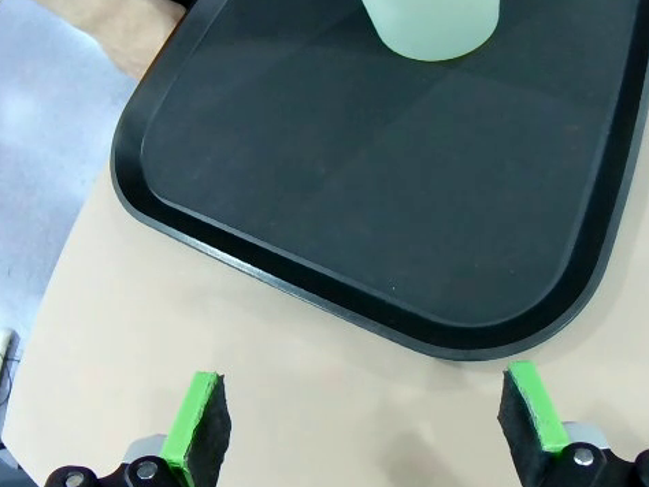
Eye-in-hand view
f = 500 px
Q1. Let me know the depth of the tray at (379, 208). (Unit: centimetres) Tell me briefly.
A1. The depth is 21.4 centimeters.

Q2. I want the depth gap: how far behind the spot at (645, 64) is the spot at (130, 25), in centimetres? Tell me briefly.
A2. 19.7 centimeters.

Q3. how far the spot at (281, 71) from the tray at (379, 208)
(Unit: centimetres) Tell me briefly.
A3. I get 9.8 centimeters.

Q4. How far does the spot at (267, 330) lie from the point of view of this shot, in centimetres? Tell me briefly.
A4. About 21.9 centimeters.

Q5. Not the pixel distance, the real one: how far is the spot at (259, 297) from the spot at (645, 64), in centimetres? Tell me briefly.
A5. My estimate is 21.0 centimeters.

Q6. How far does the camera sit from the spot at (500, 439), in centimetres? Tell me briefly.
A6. Depth: 17.5 centimeters.

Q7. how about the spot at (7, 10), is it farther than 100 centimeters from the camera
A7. Yes

